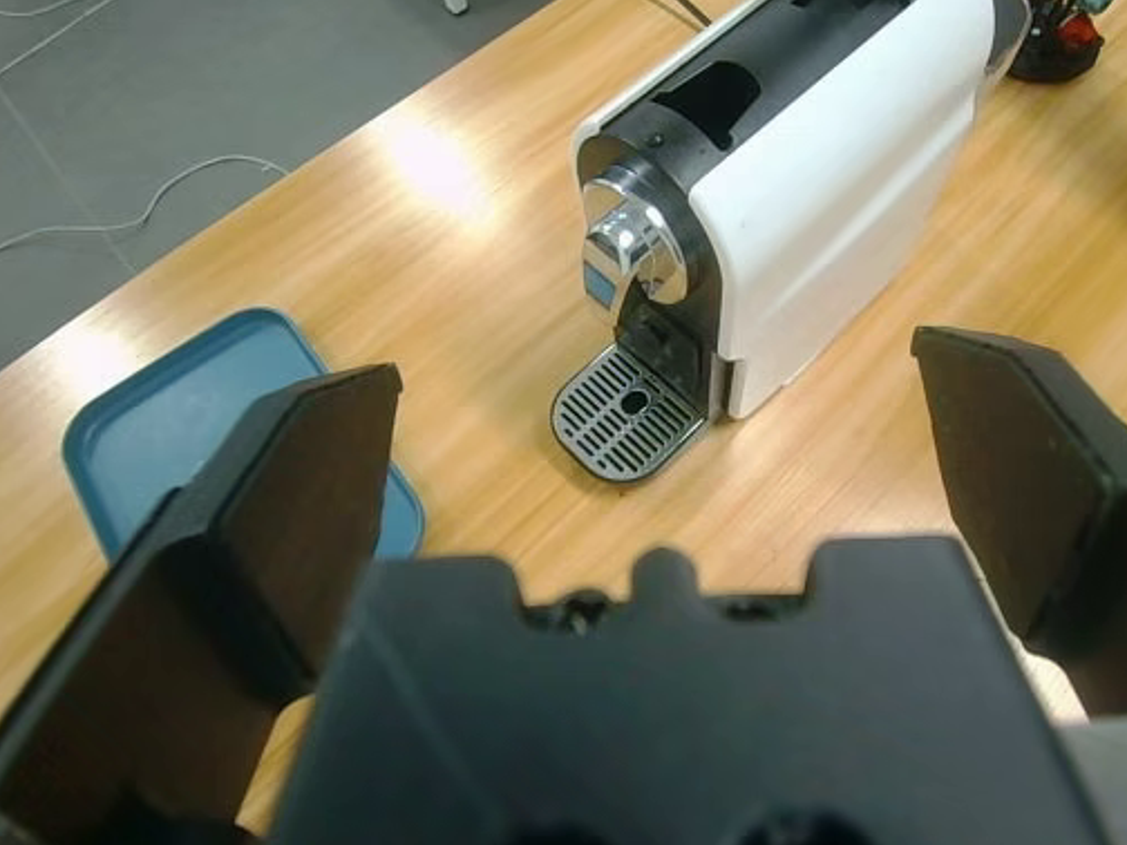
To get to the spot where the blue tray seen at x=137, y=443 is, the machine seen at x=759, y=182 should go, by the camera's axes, 0.393 meters to the left, 0.110 meters down and 0.192 meters forward.
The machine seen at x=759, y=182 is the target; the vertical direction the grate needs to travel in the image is up.
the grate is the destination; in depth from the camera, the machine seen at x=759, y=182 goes farther
